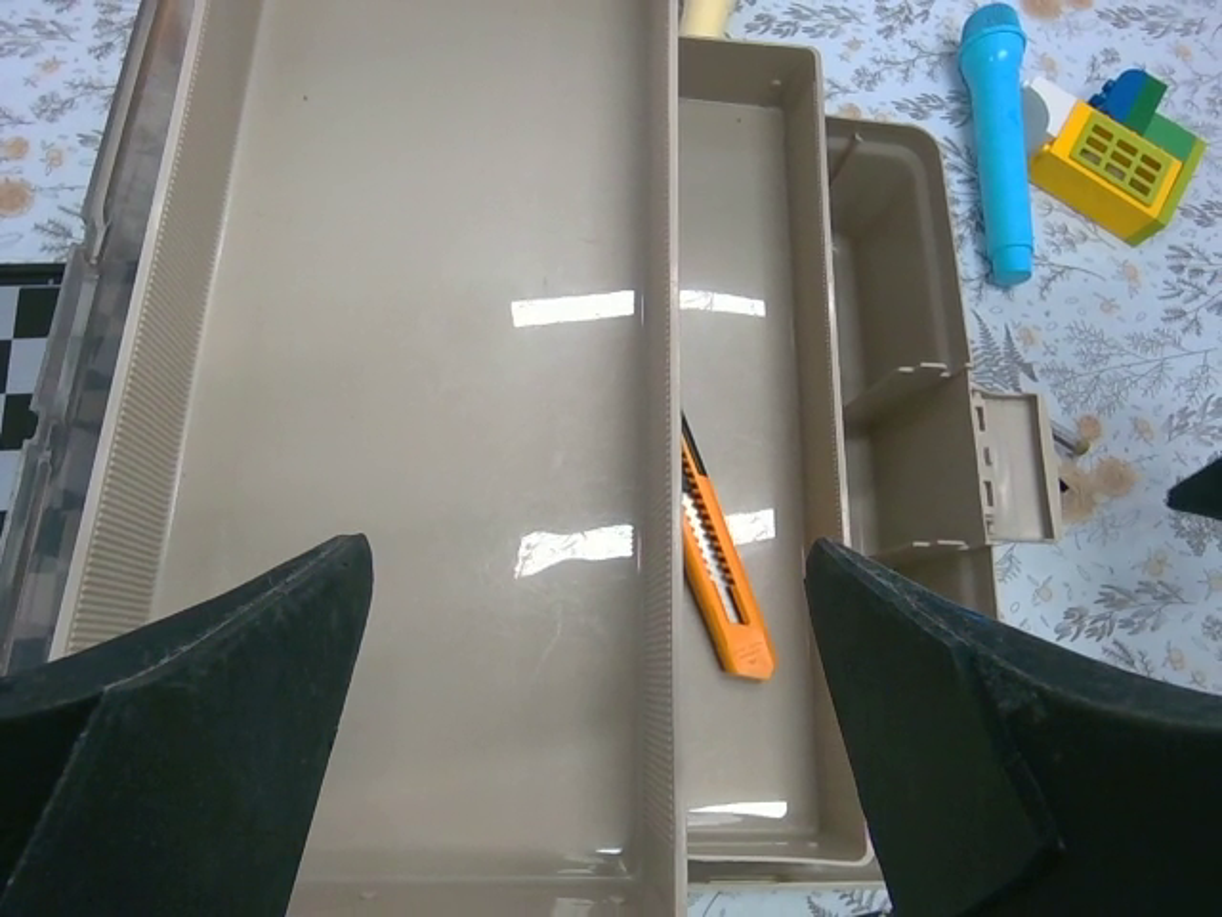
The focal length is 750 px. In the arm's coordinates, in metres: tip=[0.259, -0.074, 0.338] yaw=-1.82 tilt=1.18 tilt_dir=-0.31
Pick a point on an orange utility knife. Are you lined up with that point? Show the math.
Orange utility knife: pixel (724, 585)
Where the gripper would land if lowered straight down: (547, 611)
Offset right in the image: about 0.083 m
Offset up in the image: about 0.020 m
Image right, in the arm's axes = (cos(yaw), sin(yaw)) = (cos(-1.82), sin(-1.82)) = (-0.247, -0.969)
Image up, in the arm's axes = (-sin(yaw), cos(yaw)) = (0.969, -0.247)
Move = offset right * image right + offset up * image up = 0.083 * (-0.247, -0.969) + 0.020 * (0.969, -0.247) = (-0.001, -0.085) m
Goal = tip + move = (0.259, -0.074) + (-0.001, -0.085) = (0.258, -0.159) m
Distance to move = sqrt((-0.001)^2 + (-0.085)^2) = 0.085 m
Lined up (within 0.02 m)? 0.085 >= 0.02, so no
